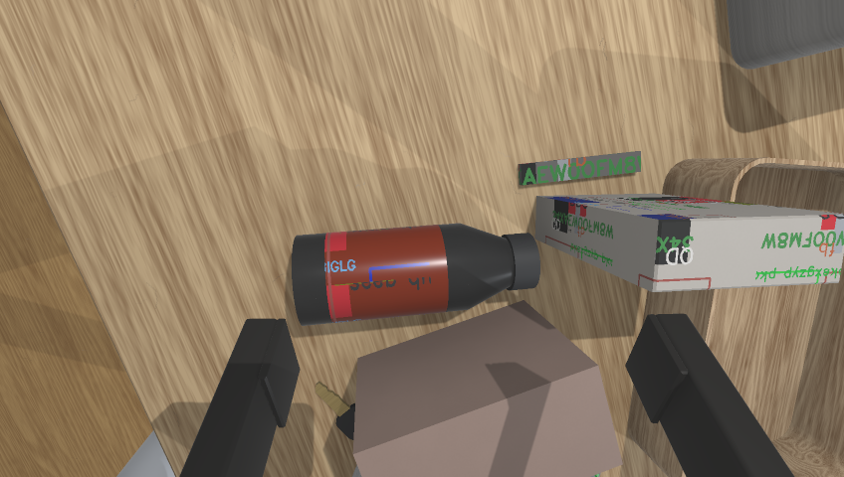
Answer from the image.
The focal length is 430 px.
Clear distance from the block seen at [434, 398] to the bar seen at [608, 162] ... 69 millimeters
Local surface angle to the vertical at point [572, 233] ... 0°
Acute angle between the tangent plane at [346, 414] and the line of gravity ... 86°
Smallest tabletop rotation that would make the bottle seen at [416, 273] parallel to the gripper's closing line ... 3°
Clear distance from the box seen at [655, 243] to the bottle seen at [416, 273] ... 12 millimeters
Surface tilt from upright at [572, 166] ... 90°
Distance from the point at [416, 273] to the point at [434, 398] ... 56 millimeters
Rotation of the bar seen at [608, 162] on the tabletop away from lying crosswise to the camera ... 6°
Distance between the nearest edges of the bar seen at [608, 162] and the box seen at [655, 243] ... 7 millimeters
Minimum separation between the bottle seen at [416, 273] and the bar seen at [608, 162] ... 28 millimeters
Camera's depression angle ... 78°
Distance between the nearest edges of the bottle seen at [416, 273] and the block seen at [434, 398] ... 16 millimeters
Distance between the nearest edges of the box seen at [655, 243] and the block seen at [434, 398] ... 38 millimeters
